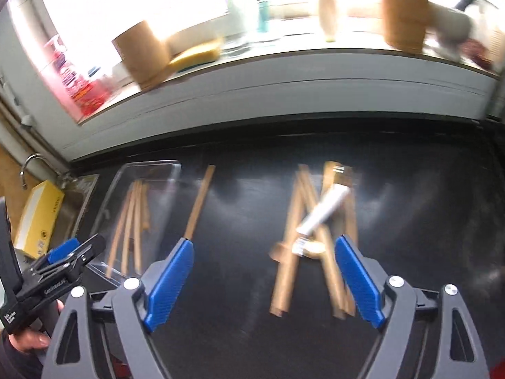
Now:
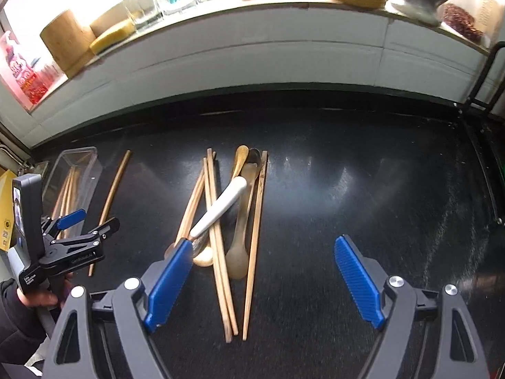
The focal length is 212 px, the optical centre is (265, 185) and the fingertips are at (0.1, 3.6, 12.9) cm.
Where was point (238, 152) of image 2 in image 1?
[326, 166]
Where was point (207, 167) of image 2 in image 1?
[302, 178]
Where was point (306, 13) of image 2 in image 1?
[373, 57]
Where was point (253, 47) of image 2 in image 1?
[330, 82]
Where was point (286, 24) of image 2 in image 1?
[358, 65]
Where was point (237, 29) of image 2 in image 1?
[319, 66]
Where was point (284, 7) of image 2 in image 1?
[358, 52]
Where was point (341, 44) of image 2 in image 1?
[396, 82]
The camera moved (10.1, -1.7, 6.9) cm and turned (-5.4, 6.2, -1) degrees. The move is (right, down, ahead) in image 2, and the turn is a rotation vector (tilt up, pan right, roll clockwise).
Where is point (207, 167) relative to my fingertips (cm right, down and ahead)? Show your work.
In image 1: (302, 178)
Lens distortion: small
Corrected for the turn = (302, 178) rotated by (5.4, -6.2, 1) degrees = (279, 159)
Parallax in x = 279 − 207 = 72 px
Pixels from centre = 279 − 265 = 14 px
Depth = (focal length × move right − pixels from centre × move ahead) ÷ parallax = (212 × 10.1 − 14 × 6.9) ÷ 72 = (2141.2 − 96.6) ÷ 72 = 2044.6 ÷ 72 = 28.4 cm
Right of the camera ≈ -8.0 cm
Down from the camera ≈ -2.4 cm
Offset = (right, down, depth) − fingertips = (-8.0, -2.4, 28.4) − (0.1, 3.6, 12.9) = (-8.1, -6.0, 15.5) cm
Between the fingers? no
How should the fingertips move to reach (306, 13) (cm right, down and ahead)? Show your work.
In image 1: (373, 57)
Lens distortion: too large to triangulate
Depth ≈ 19.3 cm
Right of the camera ≈ 5.1 cm
Down from the camera ≈ -21.2 cm
Offset = (right, down, depth) − fingertips = (5.1, -21.2, 19.3) − (0.1, 3.6, 12.9) = (5.0, -24.8, 6.4) cm
Between the fingers? no
